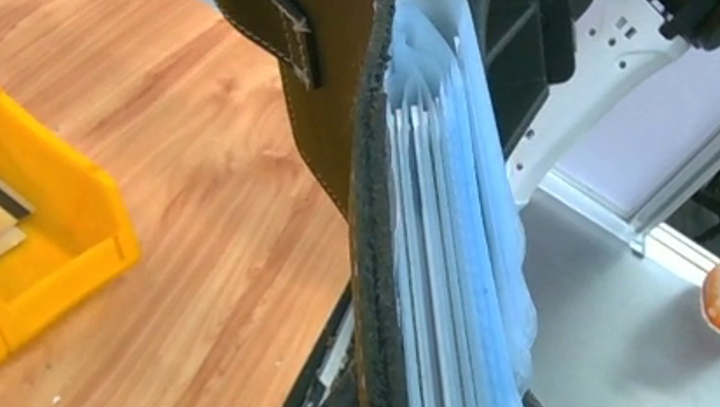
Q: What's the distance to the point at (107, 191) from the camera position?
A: 56.3 cm
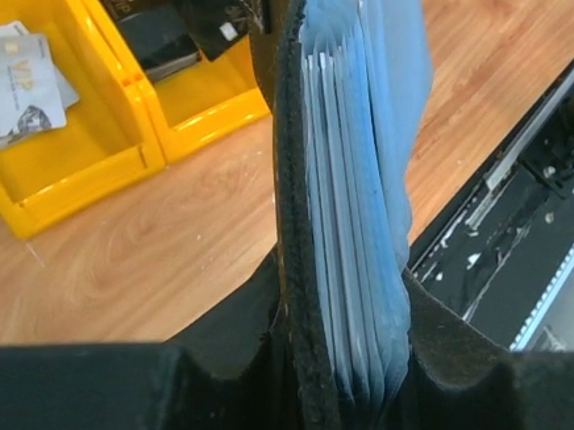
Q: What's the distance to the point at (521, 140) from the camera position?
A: 60.4 cm
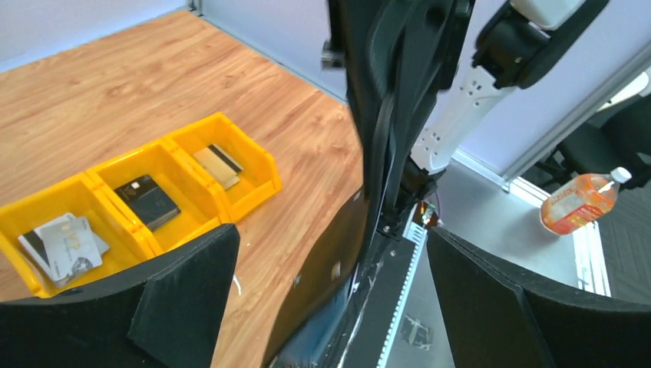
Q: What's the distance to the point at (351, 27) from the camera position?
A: 14.0 cm
